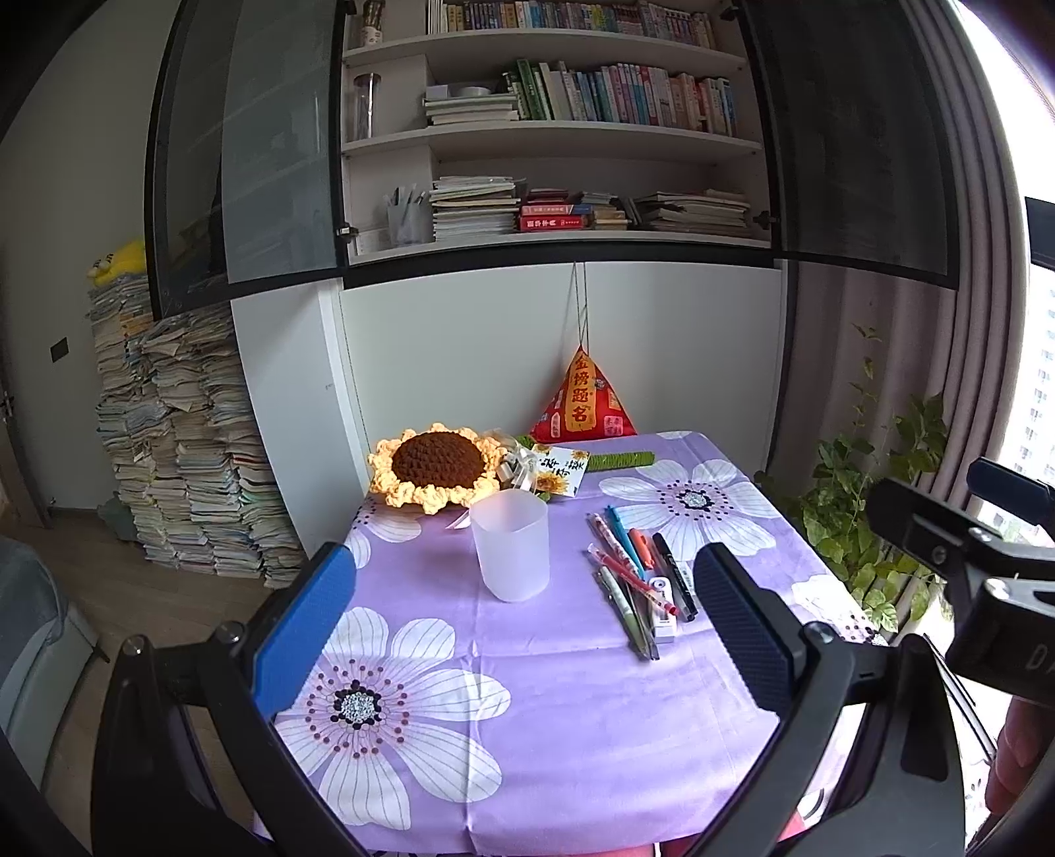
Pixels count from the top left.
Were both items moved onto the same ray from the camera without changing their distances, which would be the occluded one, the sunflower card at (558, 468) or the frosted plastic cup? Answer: The sunflower card
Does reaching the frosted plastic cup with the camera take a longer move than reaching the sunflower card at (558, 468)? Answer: No
